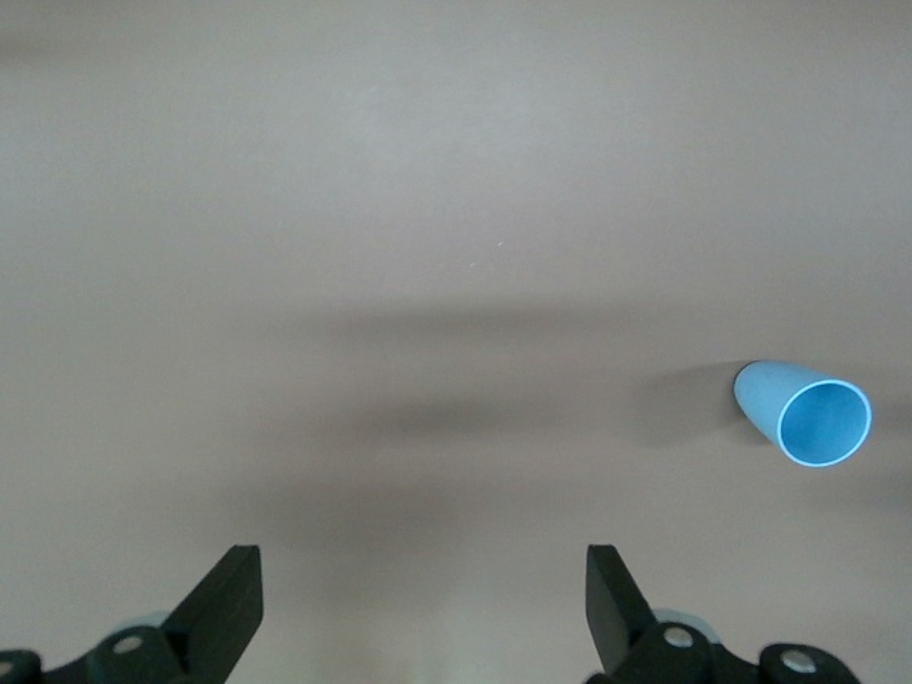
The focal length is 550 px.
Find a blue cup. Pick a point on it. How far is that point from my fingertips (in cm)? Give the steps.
Where the fingertips would meet: at (425, 556), depth: about 16.4 cm
Blue cup: at (808, 412), depth: about 52.2 cm
Forward = object depth - fingertip depth = 52.2 - 16.4 = 35.8 cm
Right of the fingertips: about 34.2 cm
Down from the fingertips: about -0.1 cm
Straight-line distance = sqrt(forward^2 + right^2 + down^2) = sqrt(35.8^2 + 34.2^2 + (-0.1)^2) = 49.5 cm
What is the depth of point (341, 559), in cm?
60.8
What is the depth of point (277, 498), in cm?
58.8
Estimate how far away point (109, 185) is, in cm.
50.4
